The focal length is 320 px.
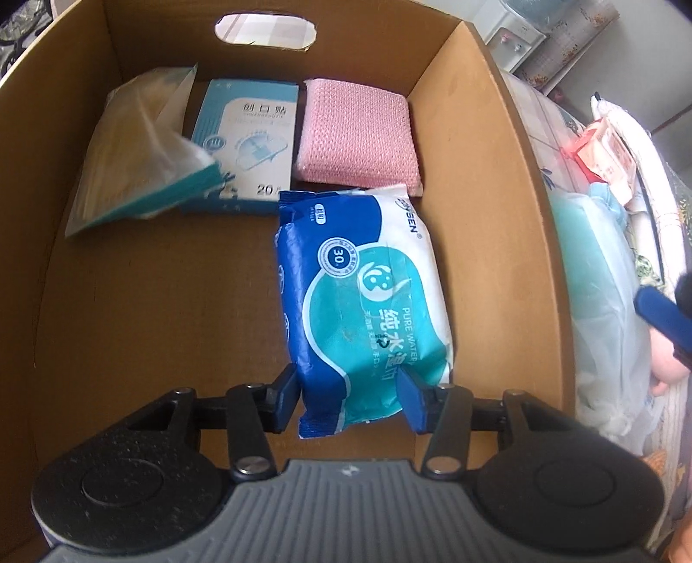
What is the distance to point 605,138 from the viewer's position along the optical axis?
324 mm

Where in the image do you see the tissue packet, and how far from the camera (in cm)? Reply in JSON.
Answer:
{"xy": [134, 152], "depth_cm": 14.9}

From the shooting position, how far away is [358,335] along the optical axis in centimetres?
14.9

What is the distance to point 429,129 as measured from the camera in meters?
0.205

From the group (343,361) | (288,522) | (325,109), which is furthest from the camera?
(325,109)

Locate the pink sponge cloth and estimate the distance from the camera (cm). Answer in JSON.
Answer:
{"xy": [357, 137], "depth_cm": 19.7}

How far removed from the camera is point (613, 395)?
0.152 m

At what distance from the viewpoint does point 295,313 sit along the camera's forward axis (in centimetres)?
14.7

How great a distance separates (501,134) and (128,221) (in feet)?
0.762

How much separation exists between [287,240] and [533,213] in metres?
0.116

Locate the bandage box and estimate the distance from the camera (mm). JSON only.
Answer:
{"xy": [247, 143], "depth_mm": 183}

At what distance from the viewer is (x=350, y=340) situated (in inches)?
5.79

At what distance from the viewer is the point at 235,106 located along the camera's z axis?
7.36 inches

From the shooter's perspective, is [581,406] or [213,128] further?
[213,128]

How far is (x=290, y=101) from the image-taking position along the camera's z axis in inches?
7.83

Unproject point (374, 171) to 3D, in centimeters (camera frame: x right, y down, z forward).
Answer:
(1.6, -8.2, 19.9)

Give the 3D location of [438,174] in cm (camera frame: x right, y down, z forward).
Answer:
(5.8, -8.0, 19.5)

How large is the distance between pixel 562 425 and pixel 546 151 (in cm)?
39.6

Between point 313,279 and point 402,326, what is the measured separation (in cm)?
4.8

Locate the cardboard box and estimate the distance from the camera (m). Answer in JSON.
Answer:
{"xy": [510, 225], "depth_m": 0.135}

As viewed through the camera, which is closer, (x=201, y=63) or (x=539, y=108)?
(x=201, y=63)
